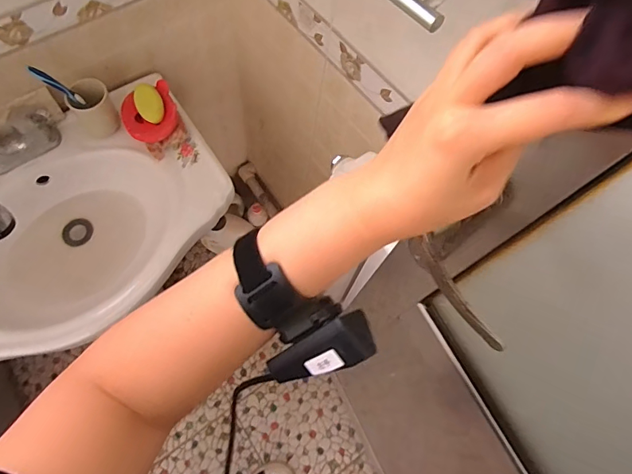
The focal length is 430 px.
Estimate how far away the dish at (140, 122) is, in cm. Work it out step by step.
Edge pixels: (160, 78), (160, 143)
Physical span ~ 12.3 cm
Span in the image = 143 - 78 = 65 px
Depth = focal length * physical span / span in the image = 430 * 12.3 / 65 = 81.4 cm
